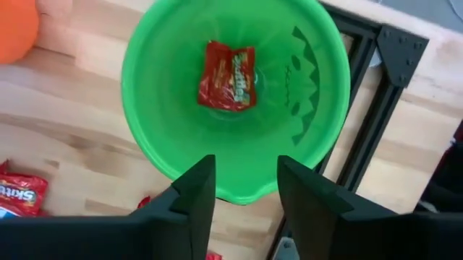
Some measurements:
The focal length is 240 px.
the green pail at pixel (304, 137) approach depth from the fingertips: 9.6 cm.
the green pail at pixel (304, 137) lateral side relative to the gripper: Right.
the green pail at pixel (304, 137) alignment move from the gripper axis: Right 5.5 cm / down 2.5 cm.
